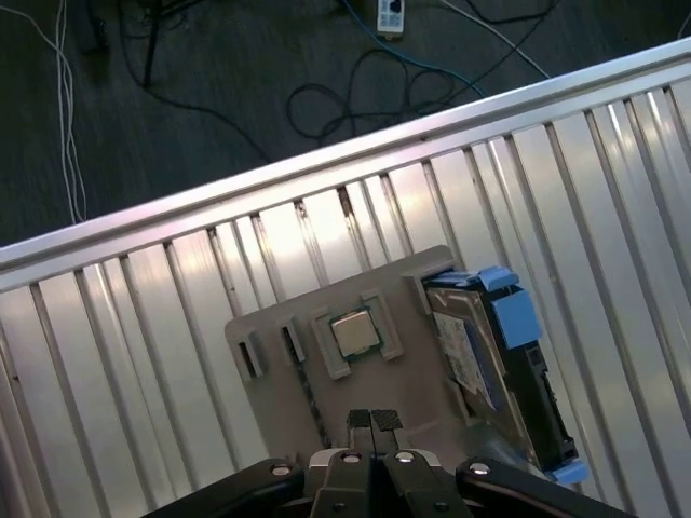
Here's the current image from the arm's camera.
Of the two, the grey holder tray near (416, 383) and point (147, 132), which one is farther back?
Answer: Point (147, 132)
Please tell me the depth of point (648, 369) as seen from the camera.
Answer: Approximately 38.4cm
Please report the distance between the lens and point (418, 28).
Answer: Approximately 124.8cm
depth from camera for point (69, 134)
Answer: Approximately 120.7cm
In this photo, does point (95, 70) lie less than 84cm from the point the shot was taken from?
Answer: Nope
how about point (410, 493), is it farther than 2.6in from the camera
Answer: Yep
